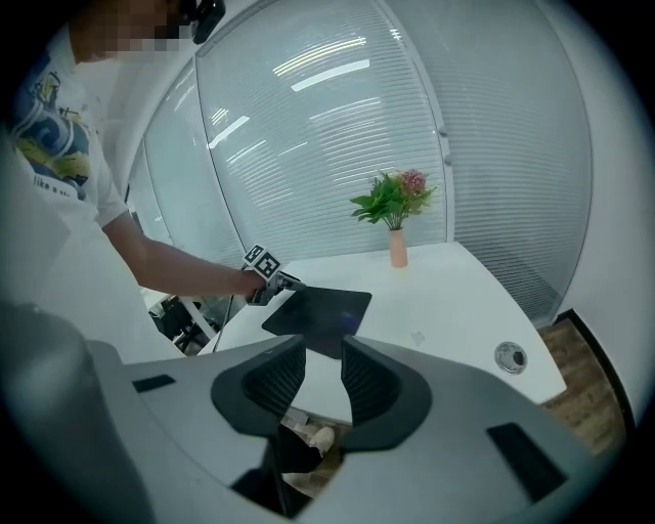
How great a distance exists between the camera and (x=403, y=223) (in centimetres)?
60.0

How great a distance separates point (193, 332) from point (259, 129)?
2077 mm

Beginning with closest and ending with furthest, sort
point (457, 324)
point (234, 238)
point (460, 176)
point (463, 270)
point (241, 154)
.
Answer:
1. point (457, 324)
2. point (463, 270)
3. point (460, 176)
4. point (241, 154)
5. point (234, 238)

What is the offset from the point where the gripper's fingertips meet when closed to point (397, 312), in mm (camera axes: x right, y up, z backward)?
(171, -72, -227)

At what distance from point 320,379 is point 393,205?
1.401 ft

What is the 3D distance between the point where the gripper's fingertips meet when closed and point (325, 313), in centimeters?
30.0

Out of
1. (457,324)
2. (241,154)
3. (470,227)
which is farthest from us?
(241,154)

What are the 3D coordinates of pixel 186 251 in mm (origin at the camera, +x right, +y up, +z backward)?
(-1370, 80, -1196)

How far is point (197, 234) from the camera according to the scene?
1.031 m

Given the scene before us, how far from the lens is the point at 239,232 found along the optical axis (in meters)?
0.881

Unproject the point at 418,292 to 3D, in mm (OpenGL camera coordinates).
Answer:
(239, -87, -372)

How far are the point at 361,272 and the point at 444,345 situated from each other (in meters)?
0.347

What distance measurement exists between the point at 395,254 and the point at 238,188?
0.848 m

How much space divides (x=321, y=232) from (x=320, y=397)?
63.3 cm

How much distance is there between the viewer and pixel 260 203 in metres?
0.750

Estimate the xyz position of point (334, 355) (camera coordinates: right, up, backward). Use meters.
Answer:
(0.013, -0.191, -0.277)

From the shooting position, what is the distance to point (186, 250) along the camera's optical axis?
1.188 meters

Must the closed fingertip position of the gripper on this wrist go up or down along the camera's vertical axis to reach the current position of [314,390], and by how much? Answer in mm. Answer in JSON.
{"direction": "down", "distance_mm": 175}

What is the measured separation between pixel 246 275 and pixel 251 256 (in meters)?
0.054

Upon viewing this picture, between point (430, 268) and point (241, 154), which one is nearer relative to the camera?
point (430, 268)

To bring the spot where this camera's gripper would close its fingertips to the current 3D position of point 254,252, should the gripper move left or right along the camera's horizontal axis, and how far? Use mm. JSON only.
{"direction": "left", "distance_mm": 190}

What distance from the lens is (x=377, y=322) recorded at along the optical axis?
32.5 centimetres

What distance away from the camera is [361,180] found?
57.8 cm

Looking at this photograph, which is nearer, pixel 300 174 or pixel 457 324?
pixel 457 324

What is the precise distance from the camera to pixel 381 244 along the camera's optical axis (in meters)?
0.666

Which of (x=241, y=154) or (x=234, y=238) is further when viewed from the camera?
(x=234, y=238)

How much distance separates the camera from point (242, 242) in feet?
2.966
